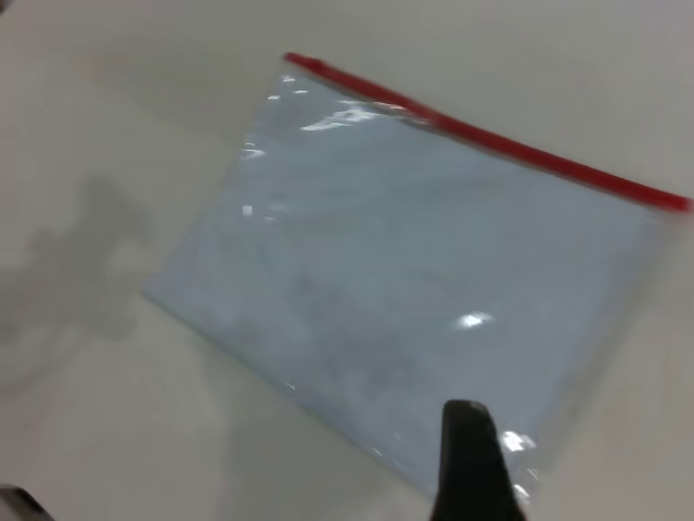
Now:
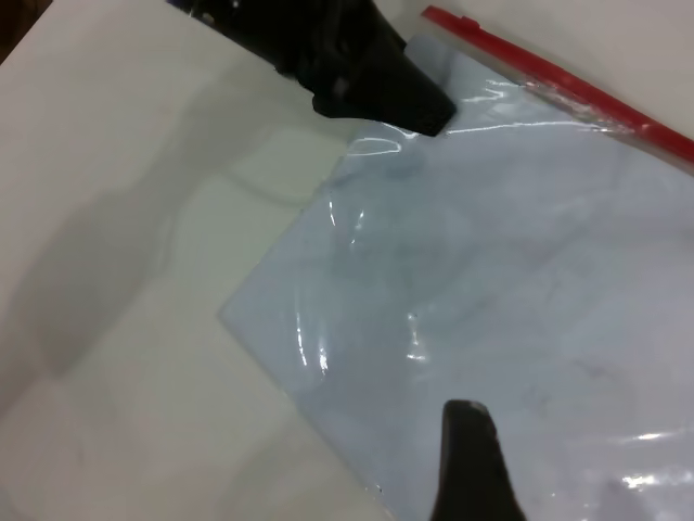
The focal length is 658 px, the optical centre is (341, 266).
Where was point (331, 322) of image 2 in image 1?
[236, 277]
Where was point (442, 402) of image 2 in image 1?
[323, 314]
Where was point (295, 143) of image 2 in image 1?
[195, 156]
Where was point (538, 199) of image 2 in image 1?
[375, 172]
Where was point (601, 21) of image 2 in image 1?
[405, 55]
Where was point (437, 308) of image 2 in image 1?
[314, 254]
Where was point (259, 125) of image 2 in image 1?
[163, 145]
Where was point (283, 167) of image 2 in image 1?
[187, 174]
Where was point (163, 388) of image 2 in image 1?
[101, 351]
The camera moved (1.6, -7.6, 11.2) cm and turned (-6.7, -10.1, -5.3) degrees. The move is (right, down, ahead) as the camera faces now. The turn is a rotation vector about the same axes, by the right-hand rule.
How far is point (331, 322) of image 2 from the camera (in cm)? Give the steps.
Same point in image 1: (236, 277)
Lens distortion: small
Corrected for the turn = (236, 277) rotated by (6.7, 10.1, 5.3) degrees = (356, 196)
Parallax in y = 196 - 322 = -126 px
Pixels from centre = 196 - 266 = -70 px
Depth = (focal length * move down - pixels from centre * move ahead) / parallax = (658 * (-7.6) - (-70) * 11.2) / (-126) = (-5000.8 - (-784)) / (-126) = -4216.8 / (-126) = 33.5 cm
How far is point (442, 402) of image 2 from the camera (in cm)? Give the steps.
Same point in image 1: (323, 314)
Lens distortion: small
Corrected for the turn = (323, 314) rotated by (6.7, 10.1, 5.3) degrees = (439, 240)
Parallax in y = 240 - 402 = -162 px
Pixels from centre = 240 - 266 = -26 px
Depth = (focal length * move down - pixels from centre * move ahead) / parallax = (658 * (-7.6) - (-26) * 11.2) / (-162) = (-5000.8 - (-291.2)) / (-162) = -4709.6 / (-162) = 29.1 cm
